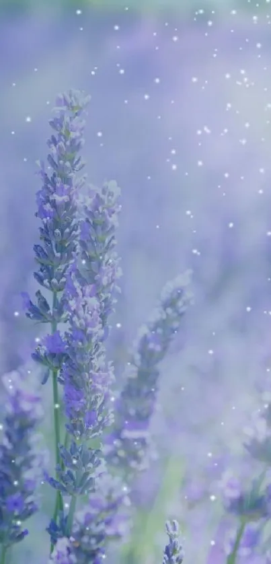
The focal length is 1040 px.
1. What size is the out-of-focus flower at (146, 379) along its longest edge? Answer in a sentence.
The estimated length of the out-of-focus flower at (146, 379) is 6.1 cm.
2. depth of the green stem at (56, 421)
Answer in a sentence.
From the viewpoint of this photo, the green stem at (56, 421) is 29.9 cm away.
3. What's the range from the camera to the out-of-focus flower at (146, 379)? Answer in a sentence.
The camera is separated from the out-of-focus flower at (146, 379) by 30.4 cm.
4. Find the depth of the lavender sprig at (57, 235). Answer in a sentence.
The estimated depth of the lavender sprig at (57, 235) from the camera is 29.0 cm.
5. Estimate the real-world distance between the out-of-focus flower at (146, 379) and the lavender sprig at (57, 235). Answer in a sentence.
The segment joining the out-of-focus flower at (146, 379) and the lavender sprig at (57, 235) has a length of 5.0 cm.
